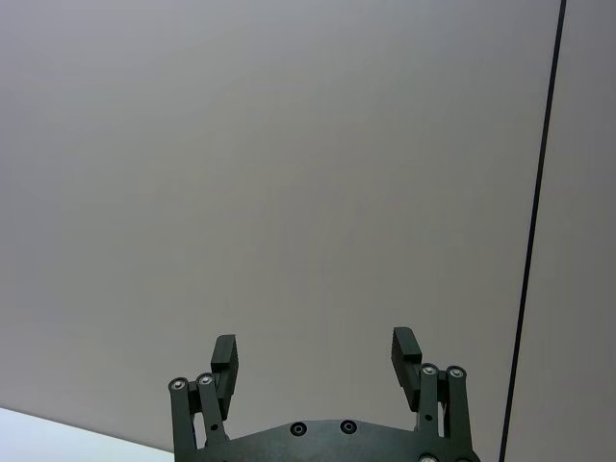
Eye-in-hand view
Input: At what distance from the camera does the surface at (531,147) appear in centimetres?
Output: Approximately 32.0 centimeters.
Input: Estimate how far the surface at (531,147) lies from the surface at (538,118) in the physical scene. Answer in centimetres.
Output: I get 2.5 centimeters.
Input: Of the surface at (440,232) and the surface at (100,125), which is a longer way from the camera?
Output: Probably the surface at (100,125).
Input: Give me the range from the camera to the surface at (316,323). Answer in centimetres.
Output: 36.9 centimeters or so.
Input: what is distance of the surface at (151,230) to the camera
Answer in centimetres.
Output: 40.5 centimeters, roughly.
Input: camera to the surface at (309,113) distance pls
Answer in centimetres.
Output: Roughly 36.4 centimeters from the viewpoint.
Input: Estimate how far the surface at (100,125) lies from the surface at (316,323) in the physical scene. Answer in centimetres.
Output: Best guess: 31.6 centimeters.
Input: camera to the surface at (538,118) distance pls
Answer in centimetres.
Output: Estimated at 31.8 centimeters.
